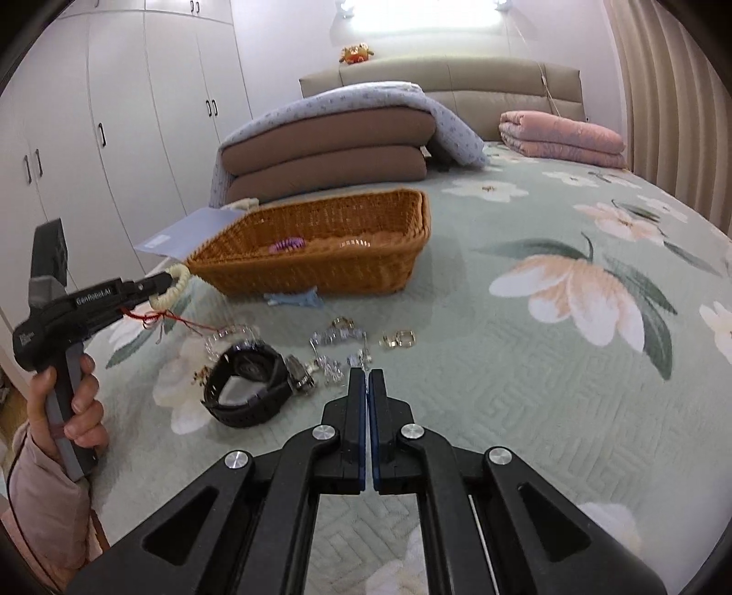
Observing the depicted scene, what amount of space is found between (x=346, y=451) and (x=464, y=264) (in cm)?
27.5

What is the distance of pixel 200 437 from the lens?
0.173 m

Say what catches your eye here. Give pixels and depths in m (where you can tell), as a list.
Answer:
- cream bracelet (176, 286)
- blue clip (295, 299): 0.288 m
- basket (320, 270): 0.259 m
- black watch (249, 384): 0.216 m

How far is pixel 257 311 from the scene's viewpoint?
0.298 m

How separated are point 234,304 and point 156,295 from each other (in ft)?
0.358

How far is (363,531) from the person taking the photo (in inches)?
4.50

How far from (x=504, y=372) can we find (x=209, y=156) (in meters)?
1.884

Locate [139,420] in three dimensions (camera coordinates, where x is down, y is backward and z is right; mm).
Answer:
(111, -187, -217)

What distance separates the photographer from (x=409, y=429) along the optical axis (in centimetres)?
7.7

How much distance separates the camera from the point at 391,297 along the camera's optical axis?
279mm

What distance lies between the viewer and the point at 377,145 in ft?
2.212

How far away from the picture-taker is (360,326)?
0.250 meters

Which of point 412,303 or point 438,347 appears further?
point 412,303

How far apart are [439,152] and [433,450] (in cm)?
85.0

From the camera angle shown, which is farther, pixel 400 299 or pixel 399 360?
pixel 400 299

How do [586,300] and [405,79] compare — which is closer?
[586,300]

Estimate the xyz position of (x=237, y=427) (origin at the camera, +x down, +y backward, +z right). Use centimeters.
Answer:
(9.0, -17.7, -9.3)

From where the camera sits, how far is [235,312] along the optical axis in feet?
0.999
